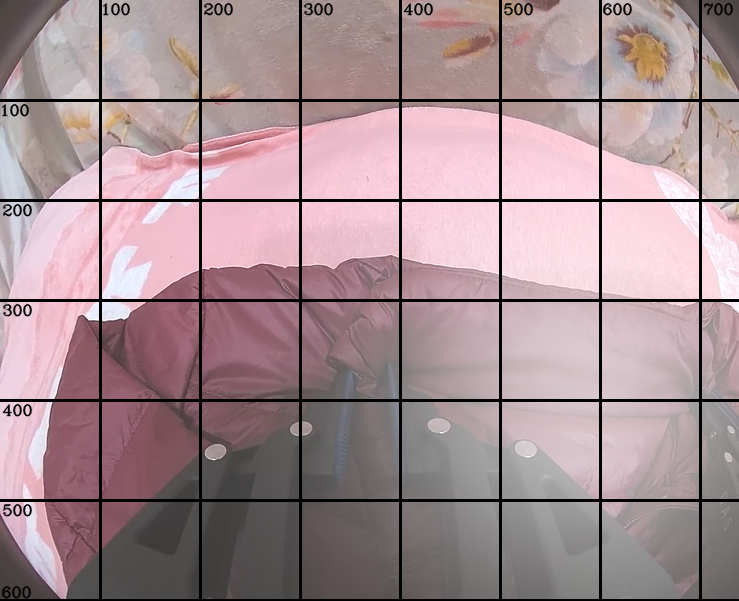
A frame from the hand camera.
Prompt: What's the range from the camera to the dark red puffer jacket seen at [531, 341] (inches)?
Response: 4

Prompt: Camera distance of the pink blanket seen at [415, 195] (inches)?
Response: 6

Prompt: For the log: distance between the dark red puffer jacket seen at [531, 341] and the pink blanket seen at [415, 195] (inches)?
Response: 4

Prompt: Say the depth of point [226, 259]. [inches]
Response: 7

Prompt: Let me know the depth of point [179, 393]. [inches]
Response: 4

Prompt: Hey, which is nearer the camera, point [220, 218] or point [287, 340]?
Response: point [287, 340]

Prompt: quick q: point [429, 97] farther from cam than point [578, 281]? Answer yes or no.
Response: Yes.

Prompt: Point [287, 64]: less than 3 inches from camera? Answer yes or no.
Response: No.

